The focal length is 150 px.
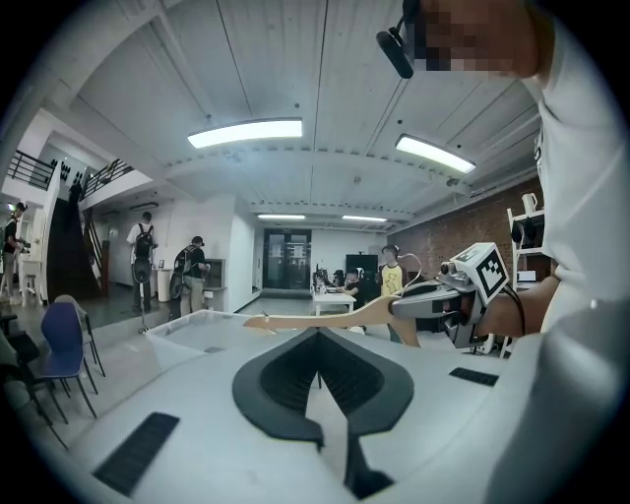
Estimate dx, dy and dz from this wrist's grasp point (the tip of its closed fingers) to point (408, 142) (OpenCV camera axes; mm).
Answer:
(977, -1212, 1069)

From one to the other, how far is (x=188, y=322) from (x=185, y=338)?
90 mm

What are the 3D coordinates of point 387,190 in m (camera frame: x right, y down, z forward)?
(1.640, -1.393, 2.957)

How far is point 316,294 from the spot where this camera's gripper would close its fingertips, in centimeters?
246.4

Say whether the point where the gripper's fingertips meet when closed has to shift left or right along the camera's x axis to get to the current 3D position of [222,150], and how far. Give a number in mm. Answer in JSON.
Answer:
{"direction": "left", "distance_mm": 1375}

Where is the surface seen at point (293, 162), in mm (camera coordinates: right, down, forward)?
(-302, -1396, 2078)

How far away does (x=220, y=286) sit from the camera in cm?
285.3

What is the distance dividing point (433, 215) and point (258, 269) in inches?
218.41

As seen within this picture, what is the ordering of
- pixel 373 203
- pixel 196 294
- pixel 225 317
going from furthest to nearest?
pixel 373 203 > pixel 196 294 > pixel 225 317

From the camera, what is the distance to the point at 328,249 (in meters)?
5.082

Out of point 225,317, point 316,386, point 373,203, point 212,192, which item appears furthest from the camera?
point 373,203

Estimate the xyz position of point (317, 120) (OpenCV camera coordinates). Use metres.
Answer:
(0.047, -1.553, 1.396)

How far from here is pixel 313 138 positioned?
169.5cm

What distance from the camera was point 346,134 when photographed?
1.587 meters

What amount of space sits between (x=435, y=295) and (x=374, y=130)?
2.128 meters

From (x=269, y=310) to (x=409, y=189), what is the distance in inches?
179.28

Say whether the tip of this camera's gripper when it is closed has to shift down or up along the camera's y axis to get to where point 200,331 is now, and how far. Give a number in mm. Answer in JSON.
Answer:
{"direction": "down", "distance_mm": 420}

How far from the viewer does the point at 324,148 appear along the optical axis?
1.879m

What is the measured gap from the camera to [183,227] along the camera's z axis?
2.974m

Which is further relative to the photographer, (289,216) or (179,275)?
(289,216)

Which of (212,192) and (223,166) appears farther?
(212,192)

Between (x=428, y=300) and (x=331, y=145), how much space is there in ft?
7.470

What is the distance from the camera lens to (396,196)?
10.381 ft

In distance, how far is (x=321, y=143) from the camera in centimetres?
177.7

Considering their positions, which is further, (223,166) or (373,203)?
(373,203)

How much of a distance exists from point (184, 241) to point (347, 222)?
4.586 metres

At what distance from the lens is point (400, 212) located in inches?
162.68
